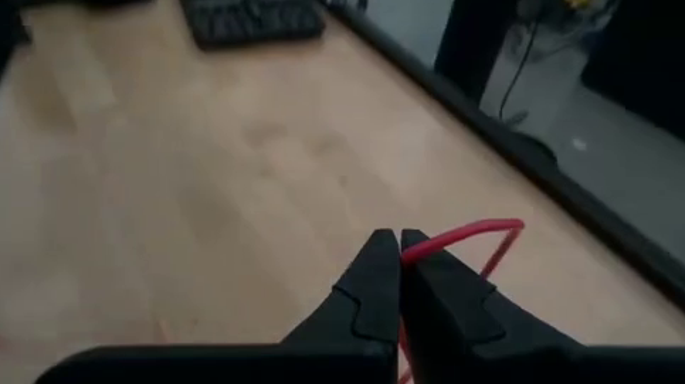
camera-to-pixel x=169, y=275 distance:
13.8 inches
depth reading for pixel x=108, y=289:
13.3 inches
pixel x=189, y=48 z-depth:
21.6 inches
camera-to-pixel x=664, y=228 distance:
59.8 inches
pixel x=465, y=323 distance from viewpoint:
2.5 inches
